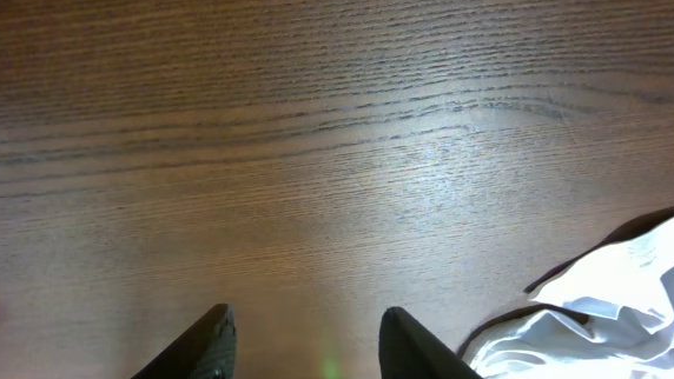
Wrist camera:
Q1. To grab the cloth at (614, 356), do I steer left or right?
A1. Relative to my fingers, the cloth at (614, 356) is on my right.

Q2. What's the remaining forward stroke to the cloth at (614, 356)? Give it in inches.
A2. The approach-axis offset between the TCP and the cloth at (614, 356) is 5.5 inches.

Q3. In this wrist-cam shot, should you move up or down to point straight at the cloth at (614, 356)?
A3. To face the cloth at (614, 356) head-on, the arm should shift in its camera frame down.

